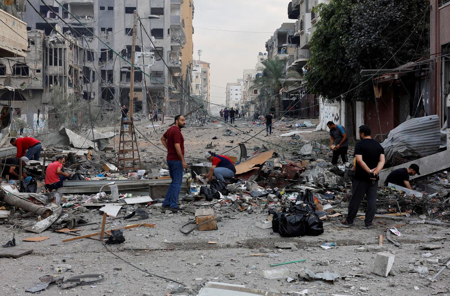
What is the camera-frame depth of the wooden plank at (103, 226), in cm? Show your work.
Opposite edges: (105, 212), (101, 239)
True size across the line of sight ≈ 37.8 cm
Apparent size = √((105 - 101)² + (239 - 212)²) = 27 px
Focal length ≈ 420 px
Depth = focal length · true size / apparent size = 420 · 37.8 / 27 = 588.0 cm
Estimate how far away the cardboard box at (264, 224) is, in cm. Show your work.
Opposite edges: (255, 224), (272, 224)
True size across the line of sight ≈ 26.9 cm
Apparent size = 272 - 255 = 17 px
Depth = focal length · true size / apparent size = 420 · 26.9 / 17 = 664.6 cm
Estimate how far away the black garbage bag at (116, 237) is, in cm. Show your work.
Opposite edges: (106, 241), (125, 240)
True size across the line of sight ≈ 25.7 cm
Apparent size = √((125 - 106)² + (241 - 240)²) = 19 px
Depth = focal length · true size / apparent size = 420 · 25.7 / 19 = 568.1 cm
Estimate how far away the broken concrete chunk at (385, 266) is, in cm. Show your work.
Opposite edges: (386, 253), (381, 275)
True size across the line of sight ≈ 24.7 cm
Apparent size = √((386 - 381)² + (275 - 253)²) = 23 px
Depth = focal length · true size / apparent size = 420 · 24.7 / 23 = 451.0 cm
